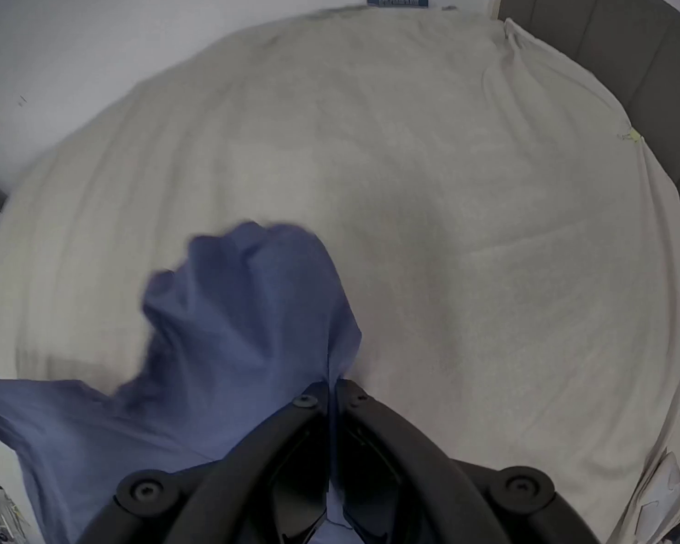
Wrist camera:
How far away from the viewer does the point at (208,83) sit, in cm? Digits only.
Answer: 33.8
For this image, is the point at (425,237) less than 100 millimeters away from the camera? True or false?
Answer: false
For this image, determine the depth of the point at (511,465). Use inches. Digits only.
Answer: 5.1
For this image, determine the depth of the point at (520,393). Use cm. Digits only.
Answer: 14.7
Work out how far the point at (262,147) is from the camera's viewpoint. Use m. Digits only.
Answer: 0.248
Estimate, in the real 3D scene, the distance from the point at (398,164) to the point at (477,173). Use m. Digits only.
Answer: 0.075
